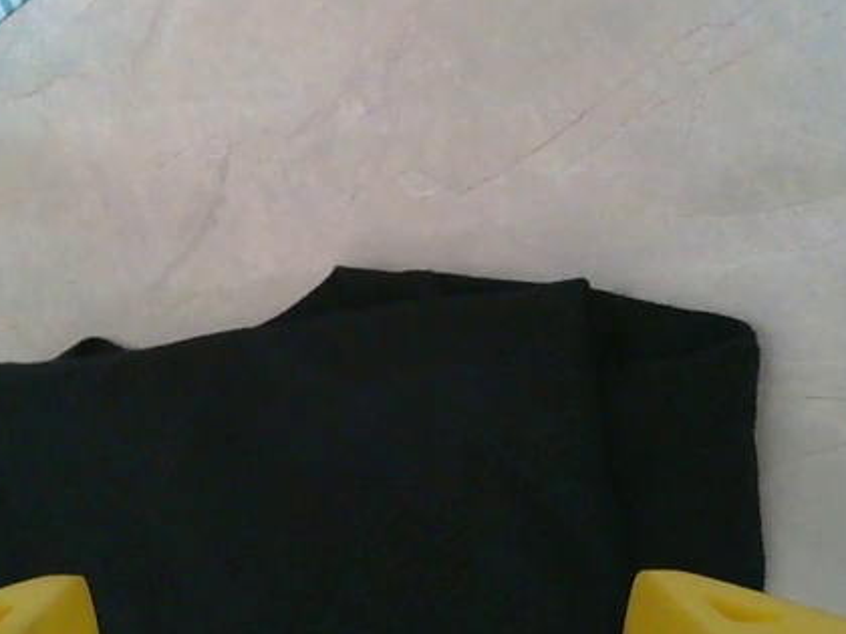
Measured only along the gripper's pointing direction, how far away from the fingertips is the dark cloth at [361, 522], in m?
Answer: 0.112 m
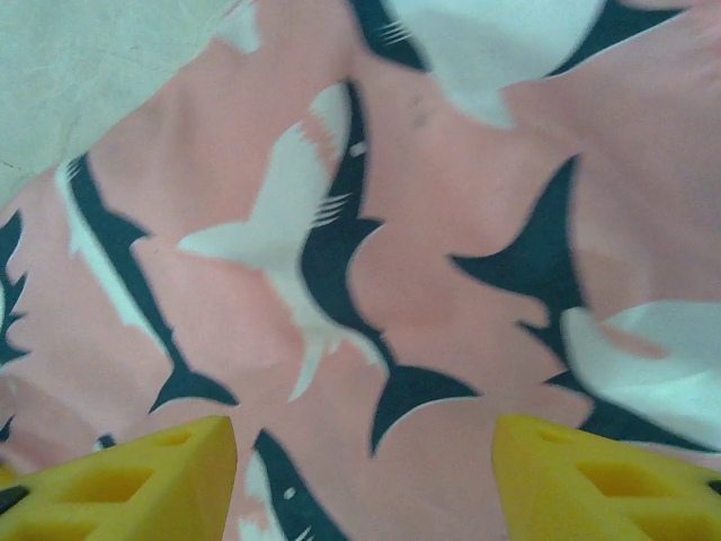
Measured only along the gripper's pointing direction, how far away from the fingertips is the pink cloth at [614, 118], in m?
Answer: 0.088 m
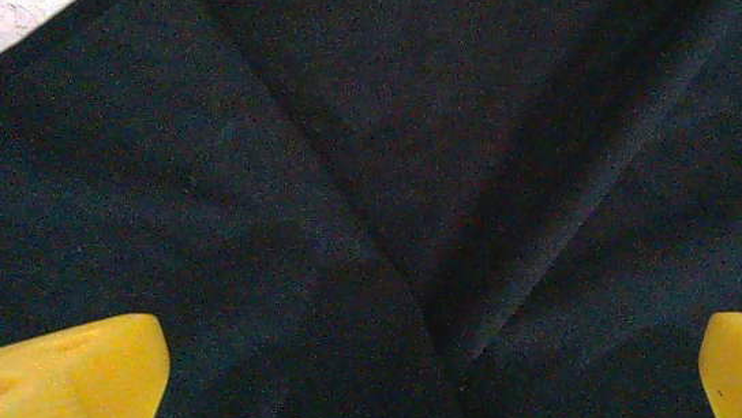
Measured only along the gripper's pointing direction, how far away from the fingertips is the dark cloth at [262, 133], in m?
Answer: 0.085 m
